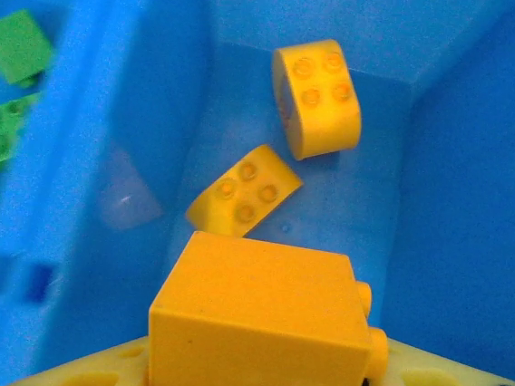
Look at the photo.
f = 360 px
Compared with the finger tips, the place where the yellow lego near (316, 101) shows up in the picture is higher.
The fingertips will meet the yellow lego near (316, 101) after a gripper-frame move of 30 mm to the right, 47 mm up and 115 mm forward.
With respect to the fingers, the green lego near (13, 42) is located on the left.
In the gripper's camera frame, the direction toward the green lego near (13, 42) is up.
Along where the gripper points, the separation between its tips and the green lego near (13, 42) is 145 mm.
